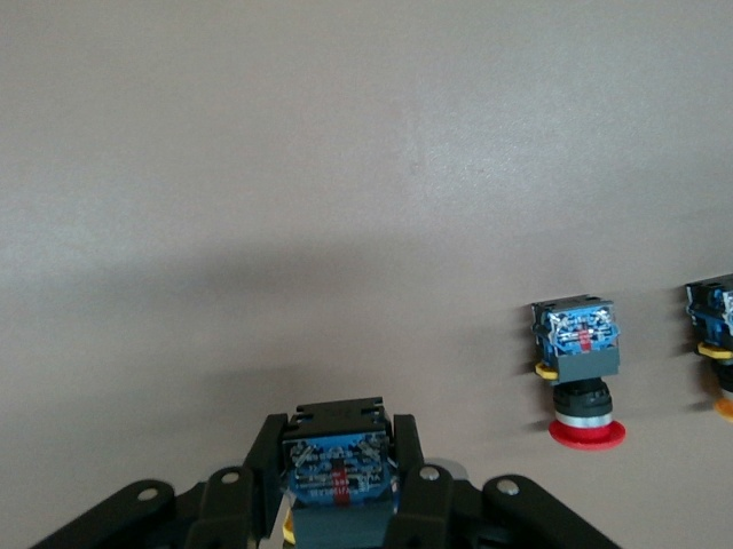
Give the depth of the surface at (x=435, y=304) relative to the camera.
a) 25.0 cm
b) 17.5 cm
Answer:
a)
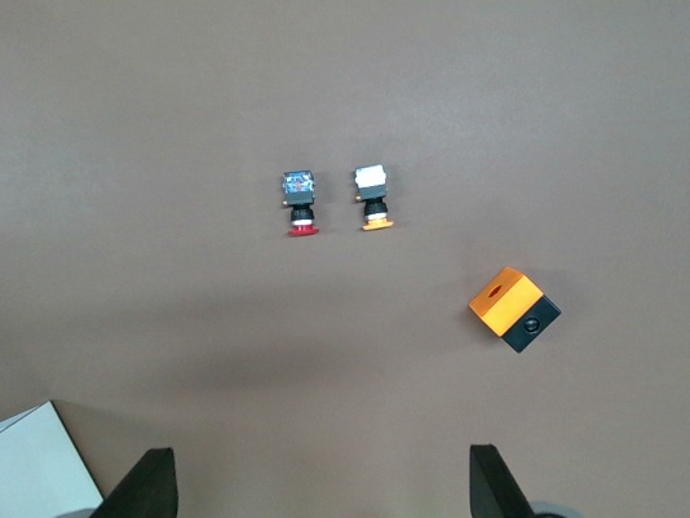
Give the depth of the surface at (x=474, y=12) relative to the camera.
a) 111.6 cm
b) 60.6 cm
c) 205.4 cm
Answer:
b)
